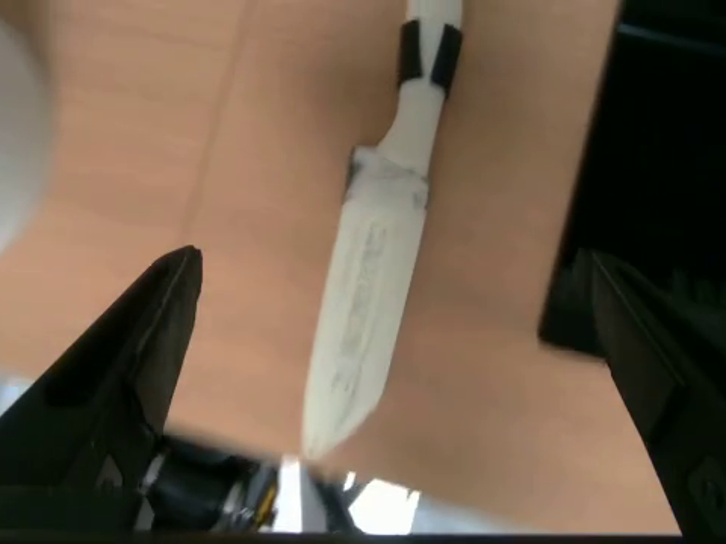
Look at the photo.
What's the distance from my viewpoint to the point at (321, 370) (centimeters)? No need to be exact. 26 cm.
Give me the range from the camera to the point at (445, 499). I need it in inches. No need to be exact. 11 in.
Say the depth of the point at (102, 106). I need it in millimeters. 286 mm.
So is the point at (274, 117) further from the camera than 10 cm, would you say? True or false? True.
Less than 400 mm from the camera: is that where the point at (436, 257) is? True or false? True.
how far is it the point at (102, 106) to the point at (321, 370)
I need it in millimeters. 200 mm.
